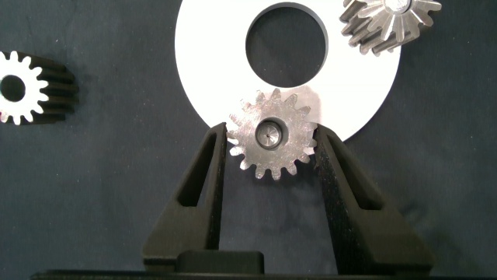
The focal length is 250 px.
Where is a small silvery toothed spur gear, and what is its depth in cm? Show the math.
Location: (272, 135)
Endpoints: (242, 162), (308, 107)
Size in pixels = sqrt((308 - 242)^2 + (162 - 107)^2) = 86 px
True size: about 4.1 cm
Depth = focal length * true size / size in pixels = 250 * 4.1 / 86 = 11.9 cm
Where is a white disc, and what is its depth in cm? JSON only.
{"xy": [344, 93], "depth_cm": 15.6}
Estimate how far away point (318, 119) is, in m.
0.158
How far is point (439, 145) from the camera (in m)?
0.166
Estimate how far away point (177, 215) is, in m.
0.074
